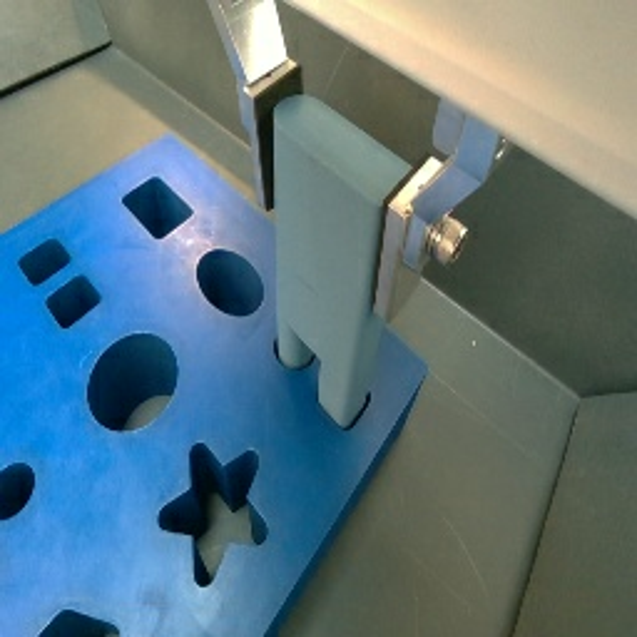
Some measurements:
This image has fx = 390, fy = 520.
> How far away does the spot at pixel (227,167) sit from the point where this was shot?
Seen from the camera, the spot at pixel (227,167) lies at a depth of 0.37 m.
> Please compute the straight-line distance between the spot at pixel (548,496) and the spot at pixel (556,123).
Going straight from the spot at pixel (548,496) to the spot at pixel (556,123) covers 0.23 m.
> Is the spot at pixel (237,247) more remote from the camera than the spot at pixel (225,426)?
yes
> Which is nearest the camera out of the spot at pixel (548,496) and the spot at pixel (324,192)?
Between the spot at pixel (548,496) and the spot at pixel (324,192), the one that comes first in depth is the spot at pixel (324,192).
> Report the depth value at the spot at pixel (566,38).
The spot at pixel (566,38) has a depth from the camera of 0.06 m.
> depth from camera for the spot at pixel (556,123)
Seen from the camera, the spot at pixel (556,123) lies at a depth of 0.07 m.
